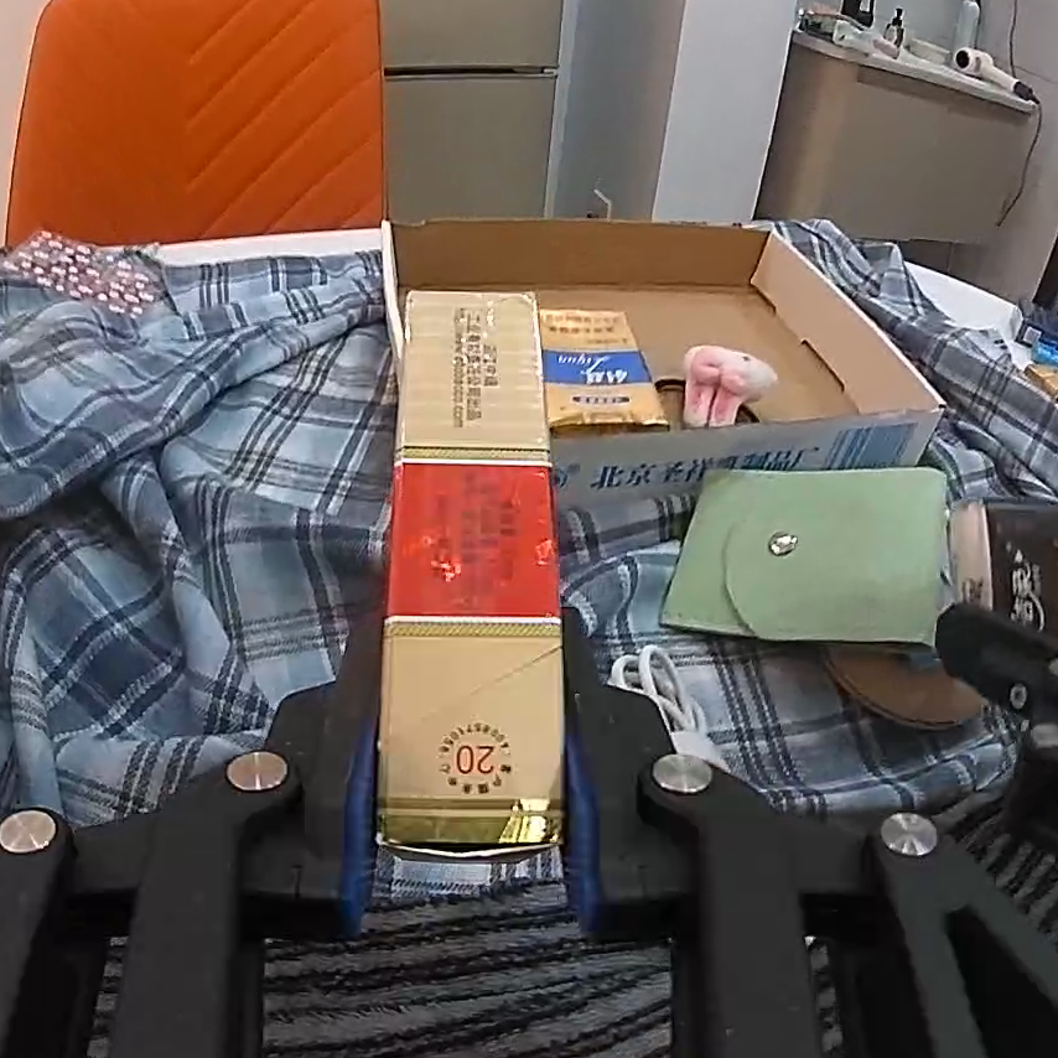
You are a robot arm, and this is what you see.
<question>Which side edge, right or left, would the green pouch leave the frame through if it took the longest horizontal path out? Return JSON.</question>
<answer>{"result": "left"}</answer>
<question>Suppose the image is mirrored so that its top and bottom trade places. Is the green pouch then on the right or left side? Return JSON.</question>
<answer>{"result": "right"}</answer>
